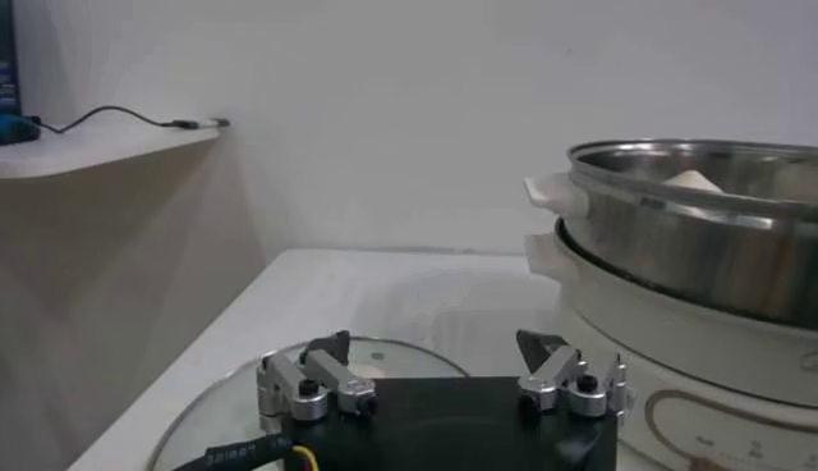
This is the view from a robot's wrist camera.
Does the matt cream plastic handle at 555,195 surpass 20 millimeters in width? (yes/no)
yes
